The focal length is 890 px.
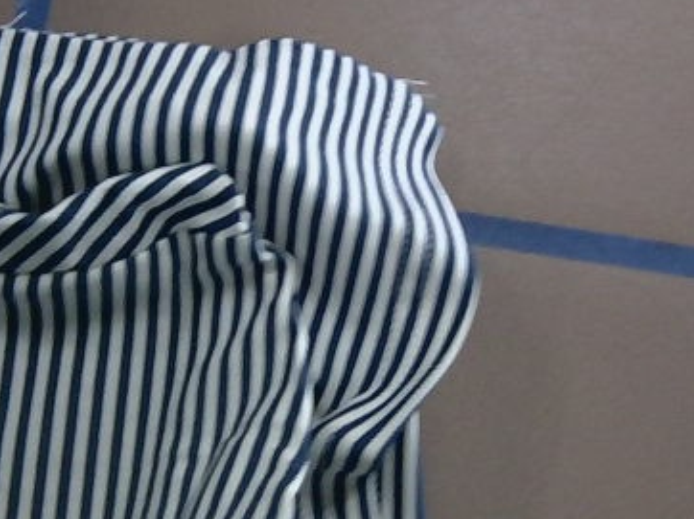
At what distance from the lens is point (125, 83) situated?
24.5 cm

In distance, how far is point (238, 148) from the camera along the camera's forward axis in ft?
0.771

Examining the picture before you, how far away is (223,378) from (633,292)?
129mm

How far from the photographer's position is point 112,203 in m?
0.233

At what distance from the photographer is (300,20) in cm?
28.0

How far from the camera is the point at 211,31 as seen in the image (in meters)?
0.275

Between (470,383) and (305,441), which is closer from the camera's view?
(305,441)

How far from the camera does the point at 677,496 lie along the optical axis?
26.2 cm

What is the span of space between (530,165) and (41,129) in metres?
0.147

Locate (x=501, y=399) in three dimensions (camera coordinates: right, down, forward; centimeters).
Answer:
(4.5, 4.1, 26.0)

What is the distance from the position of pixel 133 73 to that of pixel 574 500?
175 millimetres

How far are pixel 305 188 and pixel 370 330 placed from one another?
4.1 centimetres

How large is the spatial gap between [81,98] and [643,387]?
7.22 inches

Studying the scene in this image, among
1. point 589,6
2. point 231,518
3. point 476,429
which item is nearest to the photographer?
point 231,518

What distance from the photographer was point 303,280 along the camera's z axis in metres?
0.236

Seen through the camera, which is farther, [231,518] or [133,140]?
[133,140]

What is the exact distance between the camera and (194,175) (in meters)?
0.234

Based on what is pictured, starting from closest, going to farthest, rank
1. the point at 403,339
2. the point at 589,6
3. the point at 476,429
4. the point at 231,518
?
the point at 231,518 → the point at 403,339 → the point at 476,429 → the point at 589,6

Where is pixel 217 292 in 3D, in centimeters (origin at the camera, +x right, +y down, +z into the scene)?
(-3.5, 0.9, 23.9)

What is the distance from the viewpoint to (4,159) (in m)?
0.243

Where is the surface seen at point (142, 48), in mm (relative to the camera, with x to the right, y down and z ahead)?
(-59, -61, 253)

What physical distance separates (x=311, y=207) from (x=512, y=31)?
0.103m
